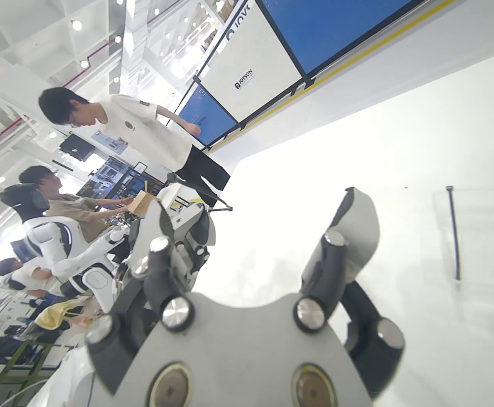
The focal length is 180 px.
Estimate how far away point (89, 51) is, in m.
3.66
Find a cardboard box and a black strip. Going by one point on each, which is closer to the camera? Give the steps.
Cardboard box: at (139, 205), depth ≈ 161.7 cm
Black strip: at (448, 188), depth ≈ 17.2 cm
Depths: 17.2 < 161.7
Closer to the camera: black strip
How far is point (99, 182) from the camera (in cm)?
436.6
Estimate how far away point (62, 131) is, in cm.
424.1
